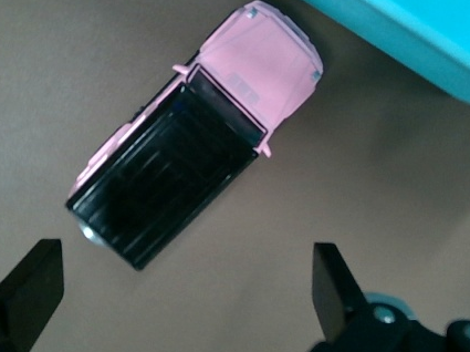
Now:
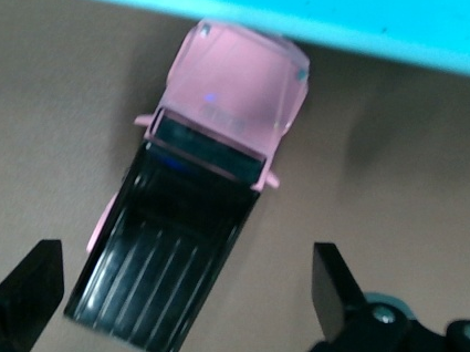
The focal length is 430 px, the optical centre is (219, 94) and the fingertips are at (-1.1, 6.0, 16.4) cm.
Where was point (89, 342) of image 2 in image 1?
[73, 236]
